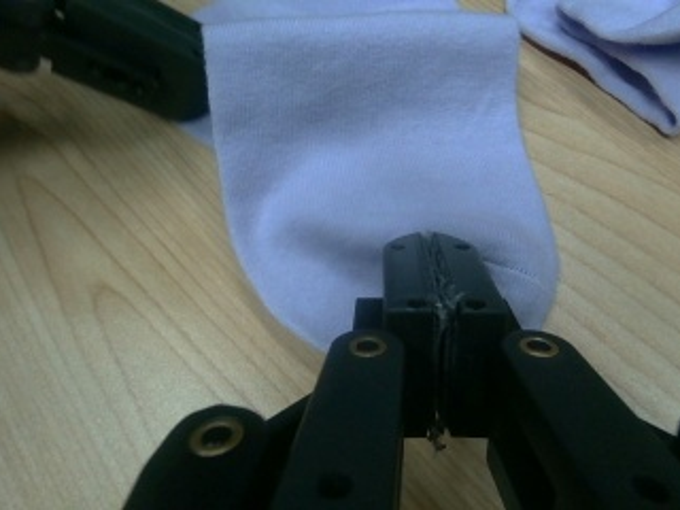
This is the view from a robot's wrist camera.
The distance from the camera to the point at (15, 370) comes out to 0.12 meters.
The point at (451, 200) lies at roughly 0.10 meters from the camera.
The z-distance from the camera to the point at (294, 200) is 0.10 meters.
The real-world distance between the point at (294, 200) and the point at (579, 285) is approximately 0.07 meters.
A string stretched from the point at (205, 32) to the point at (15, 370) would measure 0.09 meters.
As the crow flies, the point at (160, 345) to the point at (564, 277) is 0.10 meters.
